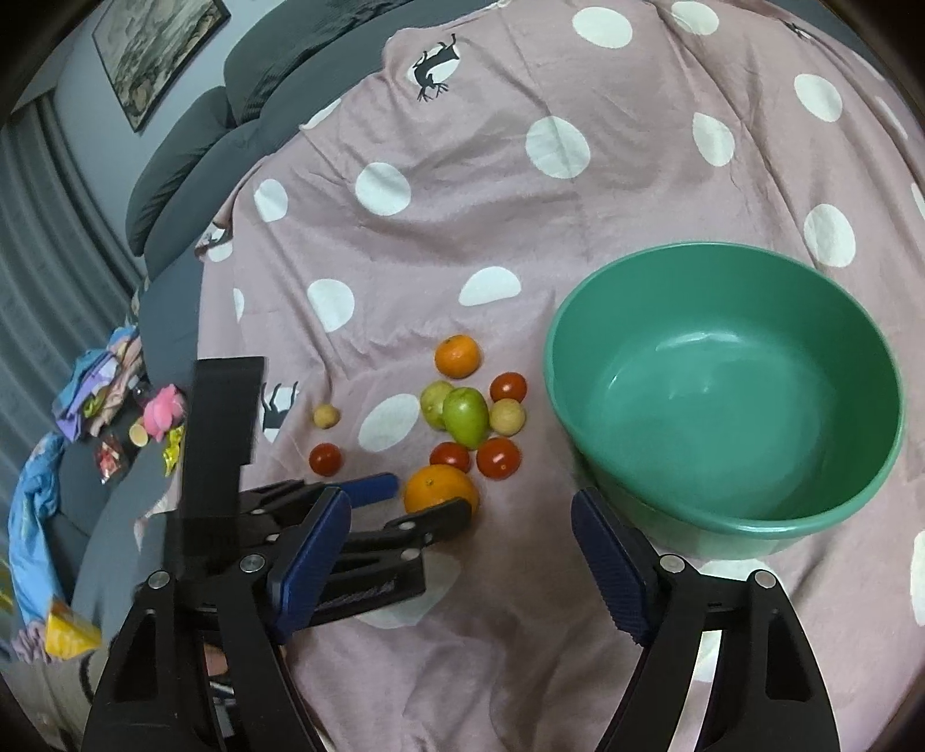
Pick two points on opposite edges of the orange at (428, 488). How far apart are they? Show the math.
True size: about 4.6 cm
Endpoints: (402, 487), (478, 491)
Apparent size = sqrt((478 - 402)^2 + (491 - 487)^2) = 76 px
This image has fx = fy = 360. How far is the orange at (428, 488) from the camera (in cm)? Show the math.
Distance from the camera = focal length * true size / apparent size = 360 * 4.6 / 76 = 21.8 cm
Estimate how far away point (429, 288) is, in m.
0.398
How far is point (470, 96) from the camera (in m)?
0.278
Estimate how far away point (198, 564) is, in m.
0.087
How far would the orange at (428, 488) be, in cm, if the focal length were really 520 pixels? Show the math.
Distance from the camera = focal length * true size / apparent size = 520 * 4.6 / 76 = 31.5 cm
